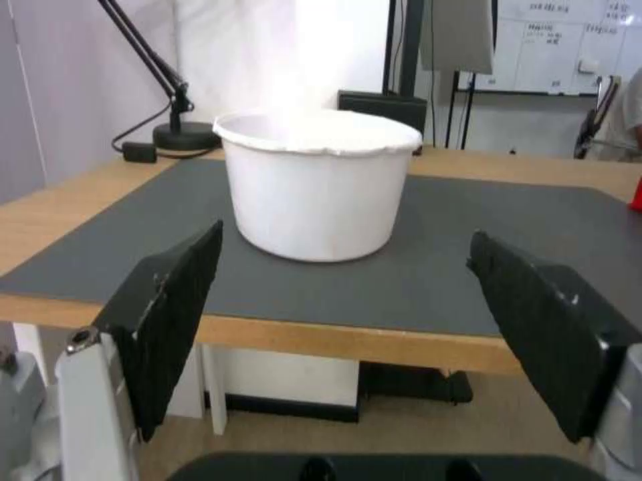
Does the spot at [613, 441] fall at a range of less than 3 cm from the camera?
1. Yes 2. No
2. No
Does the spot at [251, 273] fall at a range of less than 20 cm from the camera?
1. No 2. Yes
1. No
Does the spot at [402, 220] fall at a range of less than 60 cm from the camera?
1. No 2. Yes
2. Yes
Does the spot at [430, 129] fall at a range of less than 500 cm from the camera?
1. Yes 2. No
1. Yes
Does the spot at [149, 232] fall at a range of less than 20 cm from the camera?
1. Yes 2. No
2. No
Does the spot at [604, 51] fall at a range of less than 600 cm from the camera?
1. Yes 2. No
1. Yes
